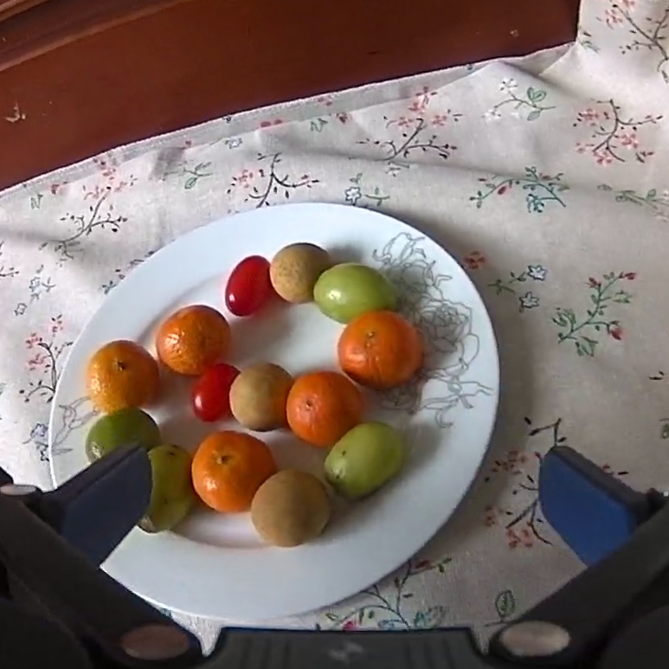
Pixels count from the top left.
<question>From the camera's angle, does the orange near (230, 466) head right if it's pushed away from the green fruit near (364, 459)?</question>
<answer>No</answer>
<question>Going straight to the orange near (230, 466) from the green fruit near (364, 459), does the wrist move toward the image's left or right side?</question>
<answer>Left</answer>
